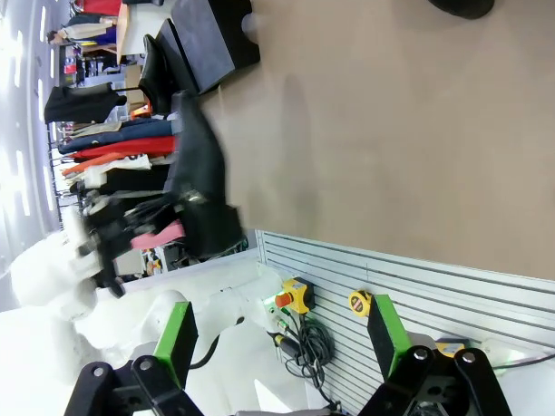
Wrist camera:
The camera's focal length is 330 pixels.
The stand at (205, 33) — depth? -> 64 cm.
What is the distance between the camera and point (312, 114)? -> 54 cm.
Is point (9, 332) further back in the scene than point (278, 86)? -> Yes.
